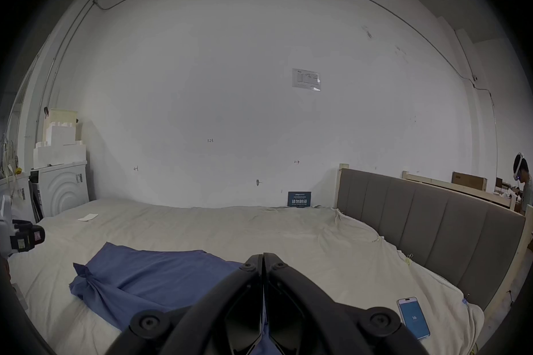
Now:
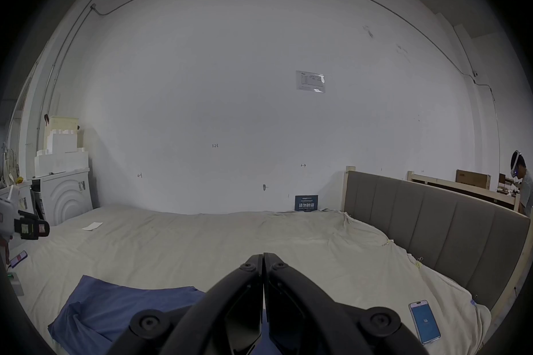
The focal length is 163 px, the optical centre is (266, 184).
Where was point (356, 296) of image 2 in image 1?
[343, 290]
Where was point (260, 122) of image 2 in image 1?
[255, 118]
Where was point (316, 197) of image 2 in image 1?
[309, 194]
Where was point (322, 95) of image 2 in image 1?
[318, 94]
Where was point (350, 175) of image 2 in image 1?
[343, 173]
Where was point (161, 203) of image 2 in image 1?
[156, 196]
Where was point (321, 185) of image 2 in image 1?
[314, 182]
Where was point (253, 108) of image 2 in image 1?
[249, 104]
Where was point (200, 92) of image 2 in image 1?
[197, 87]
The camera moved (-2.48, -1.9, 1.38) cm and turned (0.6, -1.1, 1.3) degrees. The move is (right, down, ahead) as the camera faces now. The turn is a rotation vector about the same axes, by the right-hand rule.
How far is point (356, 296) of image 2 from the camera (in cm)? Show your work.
Same point in image 1: (343, 290)
Lens distortion: too large to triangulate
Depth by eye ≈ 34.6 cm
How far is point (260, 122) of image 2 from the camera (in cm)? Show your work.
Same point in image 1: (255, 118)
Lens distortion: small
Without the rotation = (255, 118) rotated by (-0.6, 1.1, -1.3) degrees = (257, 120)
Parallax in x = 257 - 260 = -3 px, too small to triangulate
Depth by eye ≈ 104.1 cm
